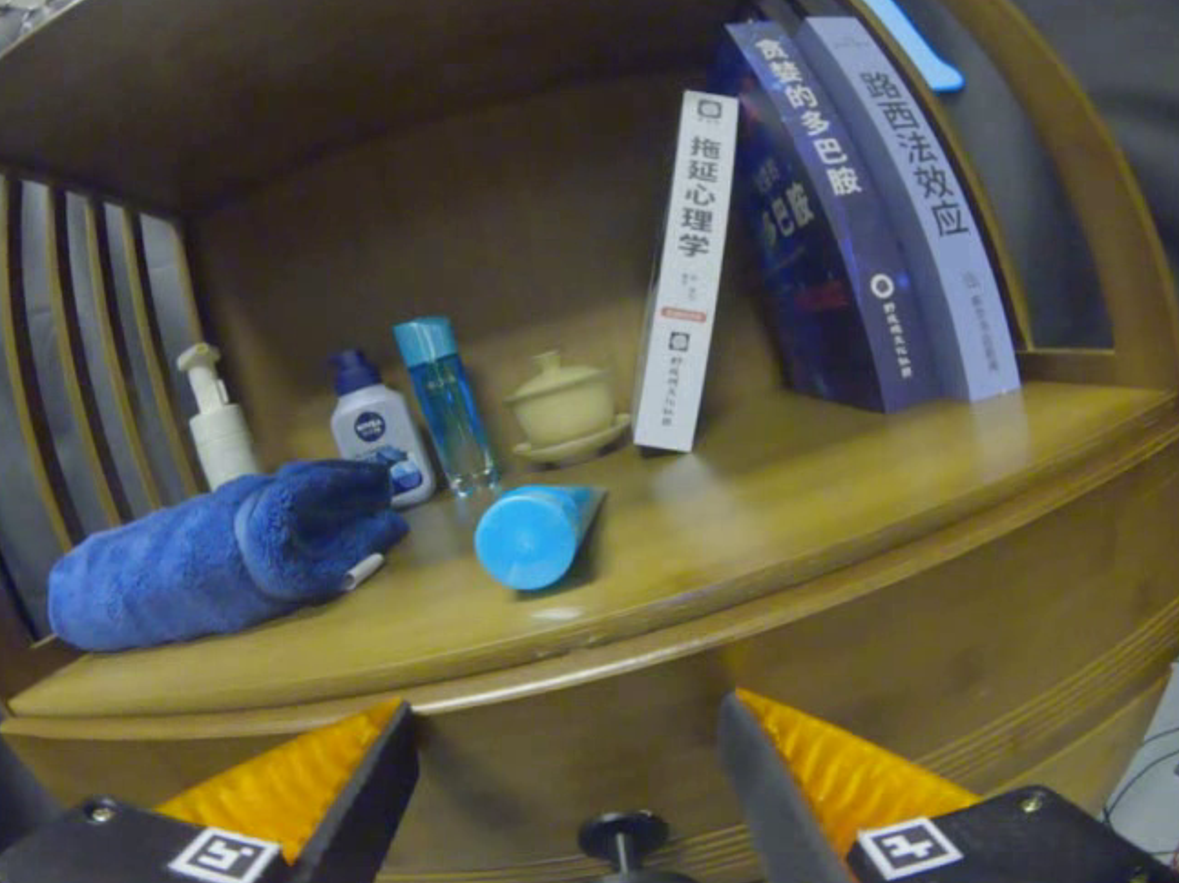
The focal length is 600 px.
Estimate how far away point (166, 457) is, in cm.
36.7
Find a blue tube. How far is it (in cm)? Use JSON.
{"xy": [537, 533], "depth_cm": 17.2}
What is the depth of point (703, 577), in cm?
15.7
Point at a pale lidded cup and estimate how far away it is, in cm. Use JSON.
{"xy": [563, 404], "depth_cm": 38.3}
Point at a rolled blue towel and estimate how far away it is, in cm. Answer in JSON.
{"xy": [223, 553], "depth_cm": 20.0}
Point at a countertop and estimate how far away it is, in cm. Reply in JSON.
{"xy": [816, 504], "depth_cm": 18.2}
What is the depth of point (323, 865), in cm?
7.0
